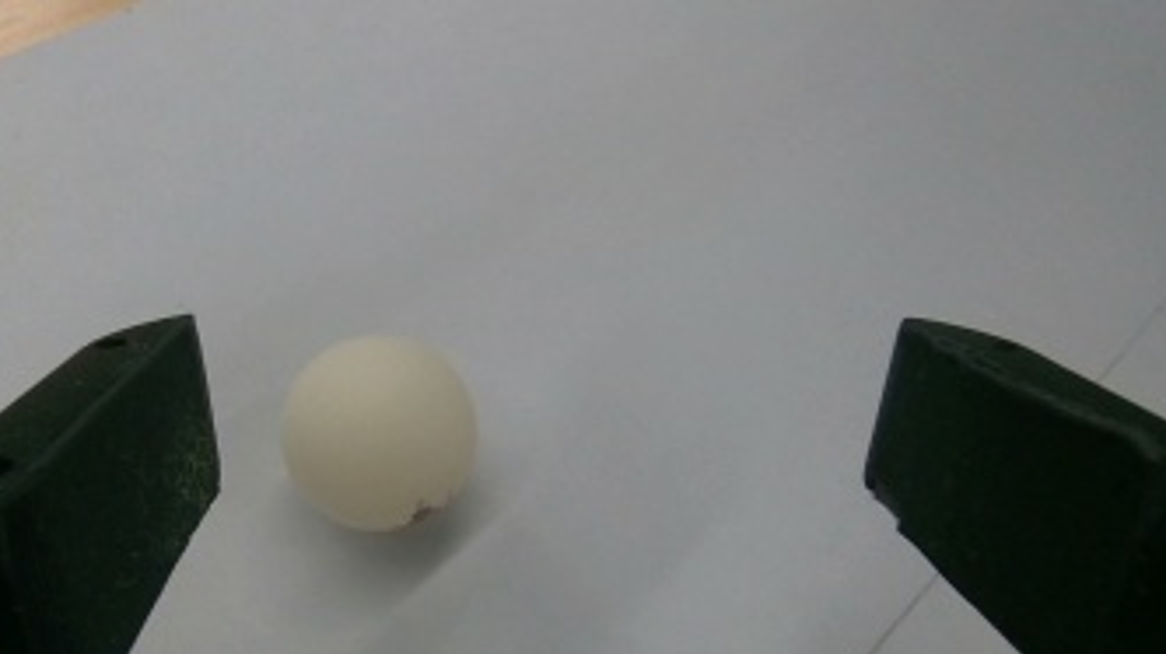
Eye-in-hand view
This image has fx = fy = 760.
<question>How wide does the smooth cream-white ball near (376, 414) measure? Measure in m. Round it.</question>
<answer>0.04 m.</answer>
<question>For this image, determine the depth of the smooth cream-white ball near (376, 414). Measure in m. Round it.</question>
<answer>0.14 m.</answer>
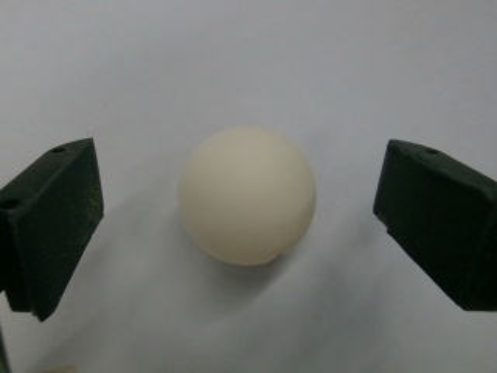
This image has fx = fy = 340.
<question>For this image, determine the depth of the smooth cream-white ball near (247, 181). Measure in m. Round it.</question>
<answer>0.08 m.</answer>
